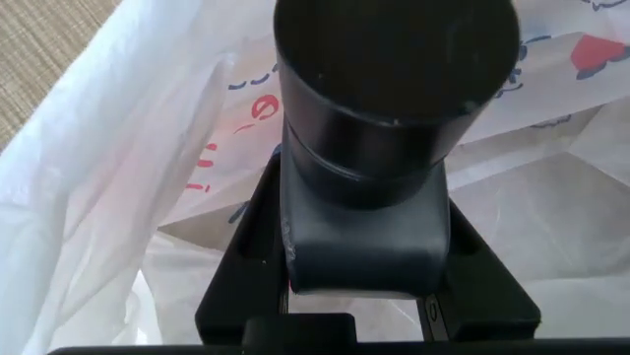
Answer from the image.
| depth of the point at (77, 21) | 0.167 m |
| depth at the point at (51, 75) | 0.163 m |
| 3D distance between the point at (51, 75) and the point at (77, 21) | 0.032 m |
